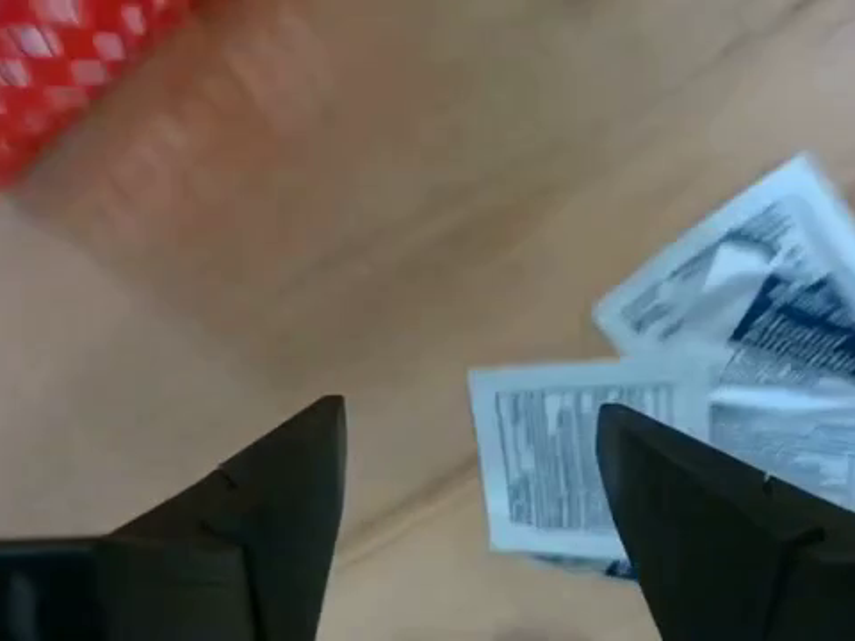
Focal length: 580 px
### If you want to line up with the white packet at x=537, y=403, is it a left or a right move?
Right for the white packet at x=537, y=403.

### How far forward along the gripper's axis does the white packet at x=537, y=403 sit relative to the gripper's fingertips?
0.7 inches along the approach axis.

